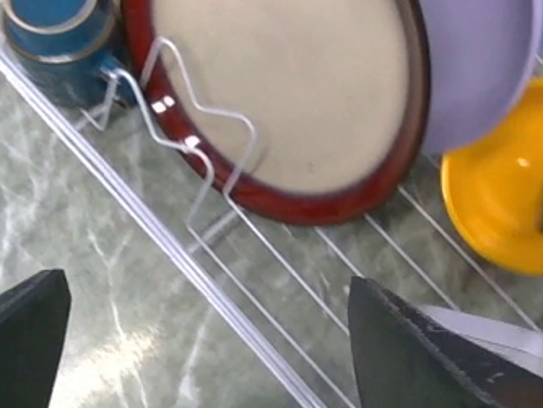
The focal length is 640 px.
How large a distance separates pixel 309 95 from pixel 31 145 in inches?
8.01

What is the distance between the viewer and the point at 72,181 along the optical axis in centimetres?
42.2

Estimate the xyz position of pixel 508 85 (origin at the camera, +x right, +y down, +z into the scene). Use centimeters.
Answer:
(11.5, -5.8, 31.9)

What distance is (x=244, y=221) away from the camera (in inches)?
16.78

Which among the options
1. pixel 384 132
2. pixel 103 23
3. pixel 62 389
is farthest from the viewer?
pixel 62 389

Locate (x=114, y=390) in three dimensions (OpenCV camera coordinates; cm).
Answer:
(-9.8, 11.7, 39.1)

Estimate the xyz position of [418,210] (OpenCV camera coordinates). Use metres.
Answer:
(0.100, 0.005, 0.440)

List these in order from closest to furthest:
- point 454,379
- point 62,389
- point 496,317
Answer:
point 454,379 → point 62,389 → point 496,317

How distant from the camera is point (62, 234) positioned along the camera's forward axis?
412 mm

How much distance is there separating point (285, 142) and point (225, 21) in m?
0.07

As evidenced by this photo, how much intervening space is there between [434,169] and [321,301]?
0.403 ft

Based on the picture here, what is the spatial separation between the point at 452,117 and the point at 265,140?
4.13 inches

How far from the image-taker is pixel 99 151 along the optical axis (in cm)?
42.9

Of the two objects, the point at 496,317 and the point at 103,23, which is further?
the point at 496,317

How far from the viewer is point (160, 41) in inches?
14.67

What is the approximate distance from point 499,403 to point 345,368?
34.1 cm

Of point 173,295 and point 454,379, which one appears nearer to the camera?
point 454,379

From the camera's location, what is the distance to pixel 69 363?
0.39 m

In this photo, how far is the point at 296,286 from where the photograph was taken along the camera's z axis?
41.9 centimetres

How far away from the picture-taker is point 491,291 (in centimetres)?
43.0

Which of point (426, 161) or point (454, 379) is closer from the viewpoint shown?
point (454, 379)

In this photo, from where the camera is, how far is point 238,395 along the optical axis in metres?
0.40

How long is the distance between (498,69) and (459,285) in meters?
0.16
